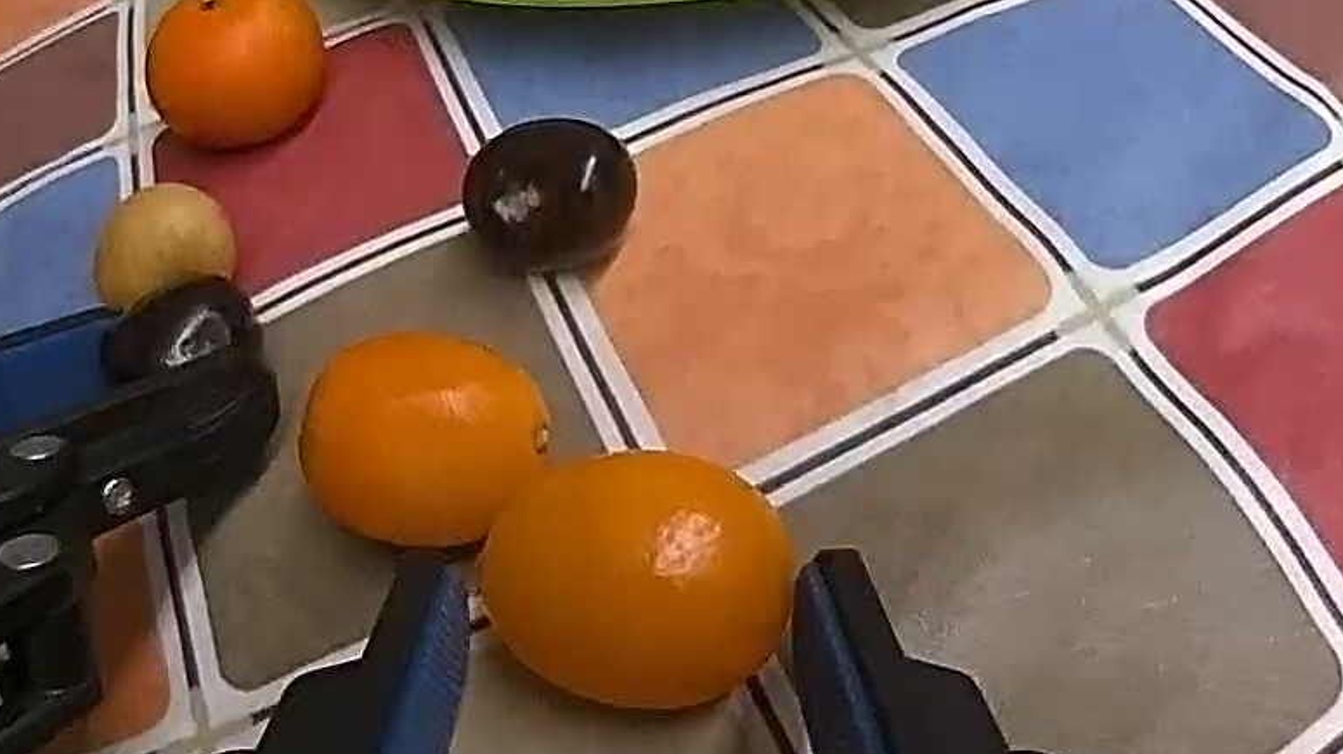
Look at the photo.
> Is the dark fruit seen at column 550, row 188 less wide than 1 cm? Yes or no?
no
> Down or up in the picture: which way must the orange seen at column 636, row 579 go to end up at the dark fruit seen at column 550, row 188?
up
